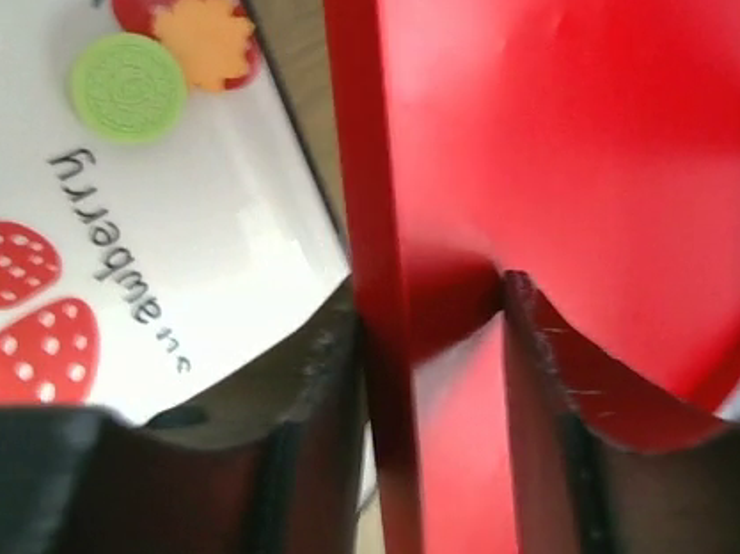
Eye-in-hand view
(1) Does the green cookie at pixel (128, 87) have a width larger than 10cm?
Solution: No
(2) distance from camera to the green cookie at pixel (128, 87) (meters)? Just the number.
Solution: 0.279
